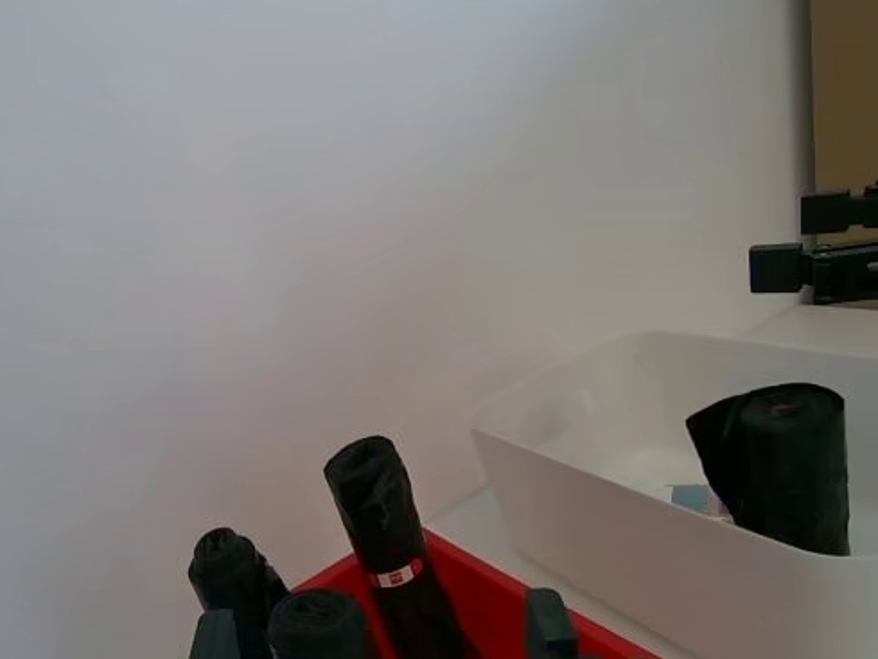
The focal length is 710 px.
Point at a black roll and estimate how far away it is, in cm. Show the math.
Pixel: (367, 473)
Edge pixels: (367, 570), (426, 547)
Size in the image = √((426 - 367)² + (570 - 547)²) = 63 px
True size ≈ 3.8 cm
Distance = focal length × true size / size in the image = 710 × 3.8 / 63 = 42.8 cm
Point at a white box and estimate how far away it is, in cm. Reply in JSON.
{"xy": [586, 446], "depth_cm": 60.1}
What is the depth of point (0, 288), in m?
0.443
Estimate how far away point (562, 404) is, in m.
0.579
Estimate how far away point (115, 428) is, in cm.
49.1
